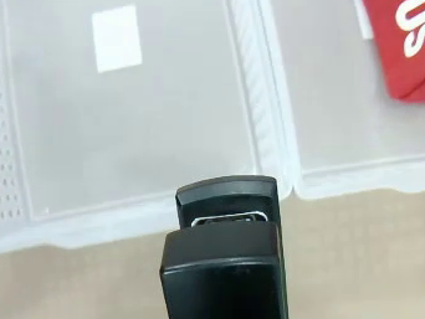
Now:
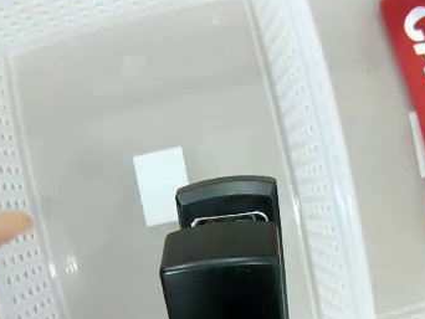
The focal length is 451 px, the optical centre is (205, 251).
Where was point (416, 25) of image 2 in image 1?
out of view
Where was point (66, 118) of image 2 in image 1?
out of view
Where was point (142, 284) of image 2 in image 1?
[91, 126]
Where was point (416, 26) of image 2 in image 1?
out of view
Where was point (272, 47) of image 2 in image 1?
out of view
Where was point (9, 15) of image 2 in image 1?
out of view
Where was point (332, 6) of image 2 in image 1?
out of view
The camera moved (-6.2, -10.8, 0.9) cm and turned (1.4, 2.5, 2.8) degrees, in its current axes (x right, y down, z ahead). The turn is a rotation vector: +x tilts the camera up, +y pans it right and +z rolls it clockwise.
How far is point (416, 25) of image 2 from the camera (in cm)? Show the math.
In image 1: out of view, so can't triangulate
Estimated depth ≈ 26.7 cm
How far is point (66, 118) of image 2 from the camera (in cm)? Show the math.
In image 1: out of view, so can't triangulate
Estimated depth ≈ 30.7 cm
